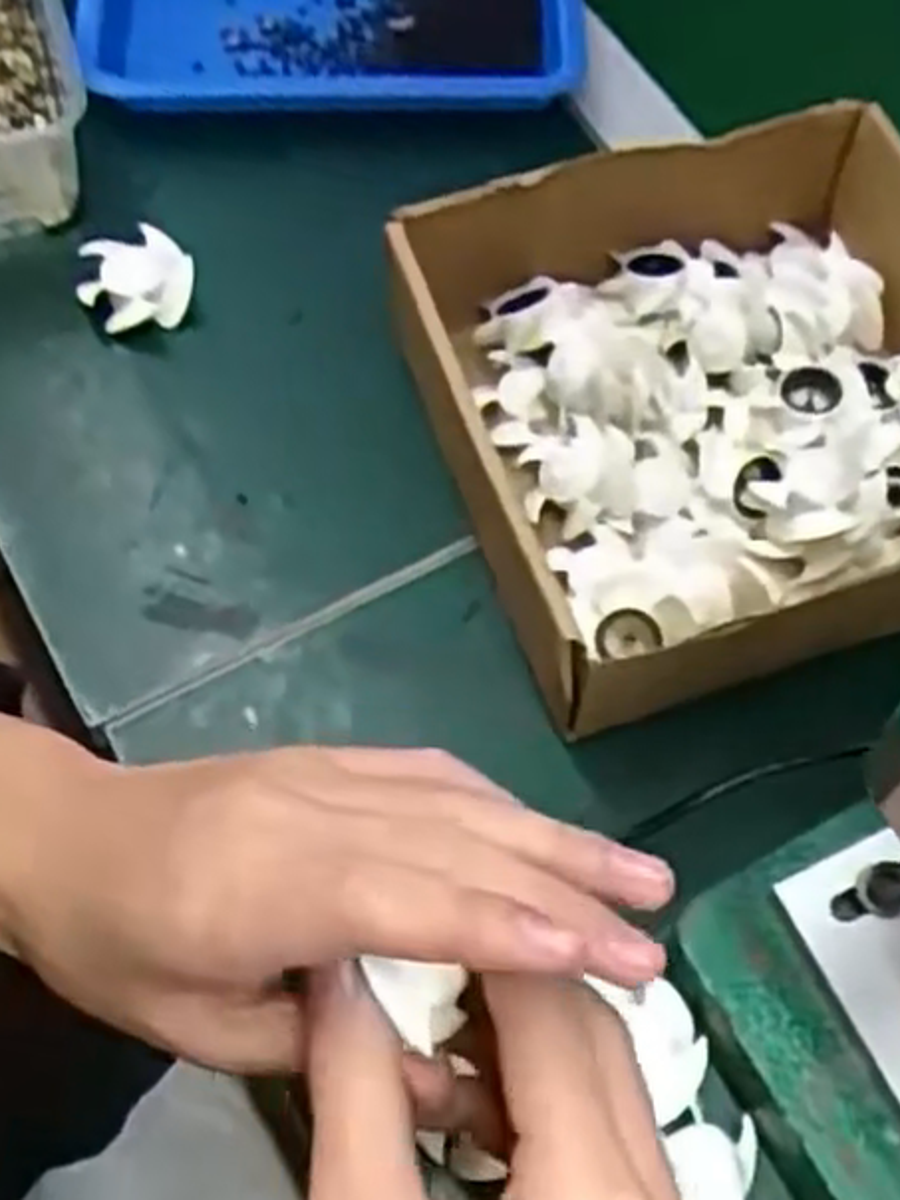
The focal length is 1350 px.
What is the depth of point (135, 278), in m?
0.534
